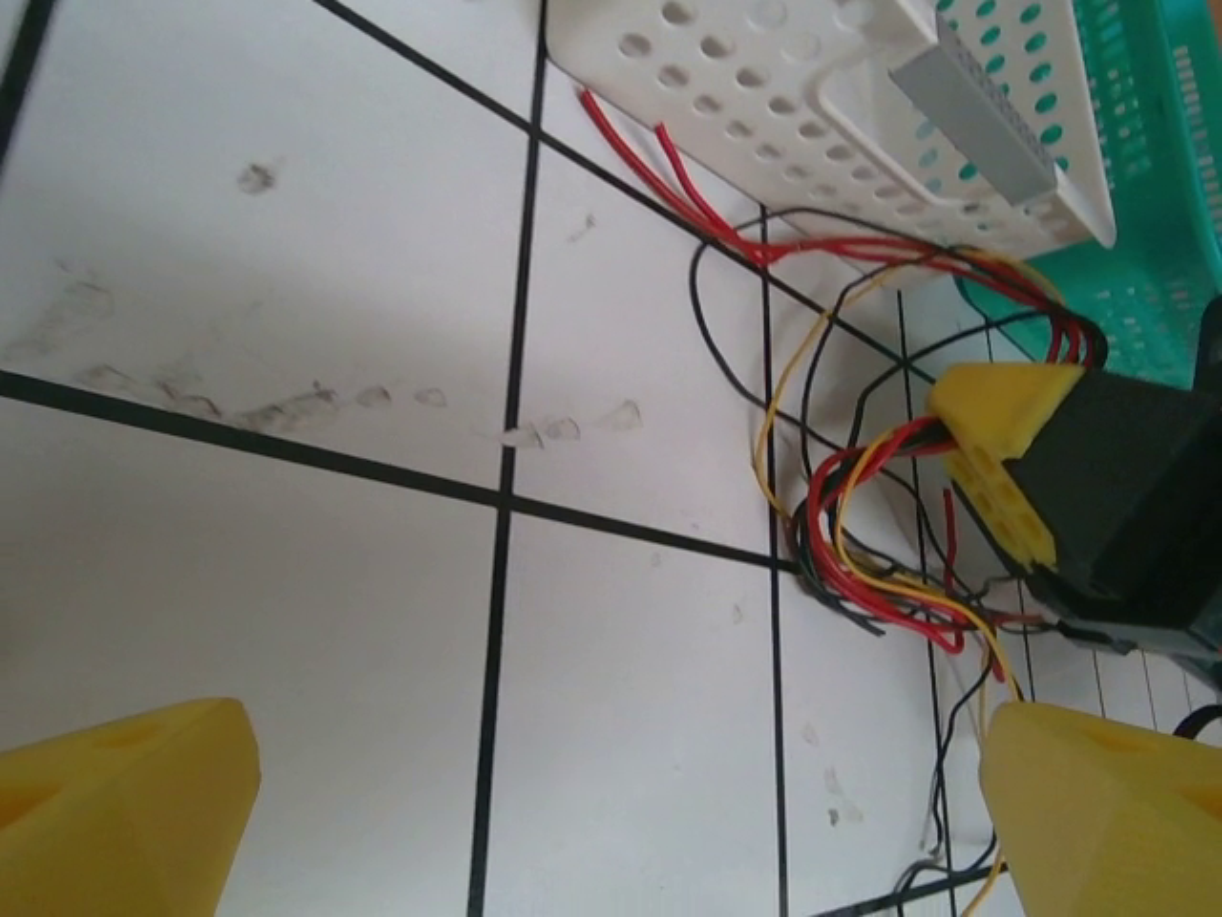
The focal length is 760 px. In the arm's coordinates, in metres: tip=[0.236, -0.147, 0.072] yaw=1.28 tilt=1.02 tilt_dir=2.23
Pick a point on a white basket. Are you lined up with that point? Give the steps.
White basket: pixel (774, 90)
Spot straight below the gripper: (374, 724)
Error right in the picture ≈ 0.079 m
Error up in the picture ≈ 0.166 m
Picture right, in the arm's axes = (cos(yaw), sin(yaw)) = (cos(1.28), sin(1.28)) = (0.287, 0.958)
Picture up, in the arm's axes = (-sin(yaw), cos(yaw)) = (-0.958, 0.287)
Move = error right · picture right + error up · picture up = 0.079 · (0.287, 0.958) + 0.166 · (-0.958, 0.287) = (-0.136, 0.123) m
Goal = tip + move = (0.236, -0.147) + (-0.136, 0.123) = (0.100, -0.024) m
Distance to move = √((-0.136)² + 0.123²) = 0.183 m
Lined up (within 0.02 m)? 0.183 ≥ 0.02, so no
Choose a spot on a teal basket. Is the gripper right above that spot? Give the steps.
Teal basket: pixel (1148, 287)
Spot straight below the gripper: (374, 724)
Error right in the picture ≈ 0.301 m
Error up in the picture ≈ 0.177 m
Picture right, in the arm's axes = (cos(yaw), sin(yaw)) = (cos(1.28), sin(1.28)) = (0.287, 0.958)
Picture up, in the arm's axes = (-sin(yaw), cos(yaw)) = (-0.958, 0.287)
Move = error right · picture right + error up · picture up = 0.301 · (0.287, 0.958) + 0.177 · (-0.958, 0.287) = (-0.083, 0.339) m
Goal = tip + move = (0.236, -0.147) + (-0.083, 0.339) = (0.153, 0.192) m
Distance to move = √((-0.083)² + 0.339²) = 0.349 m
Lined up (within 0.02 m)? 0.349 ≥ 0.02, so no
